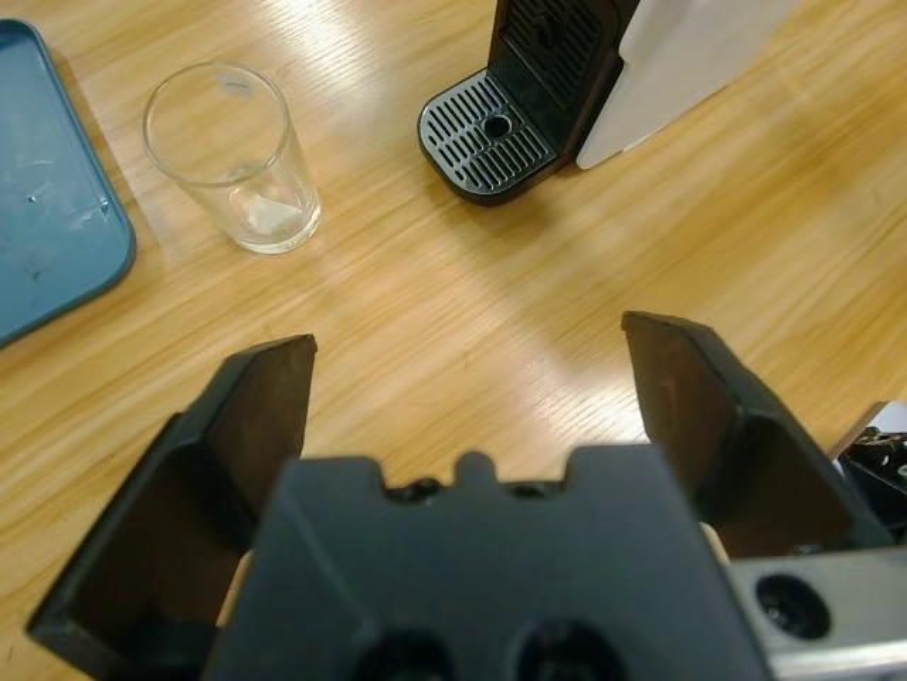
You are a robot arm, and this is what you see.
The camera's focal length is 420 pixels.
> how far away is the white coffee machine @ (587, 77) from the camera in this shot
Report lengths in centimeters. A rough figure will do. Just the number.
23
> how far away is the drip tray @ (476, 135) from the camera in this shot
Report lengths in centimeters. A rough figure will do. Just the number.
29
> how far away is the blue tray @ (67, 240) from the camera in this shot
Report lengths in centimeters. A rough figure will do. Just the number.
27
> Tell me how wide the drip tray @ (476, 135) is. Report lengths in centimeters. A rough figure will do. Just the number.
9
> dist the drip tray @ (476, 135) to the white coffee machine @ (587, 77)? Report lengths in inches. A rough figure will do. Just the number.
3
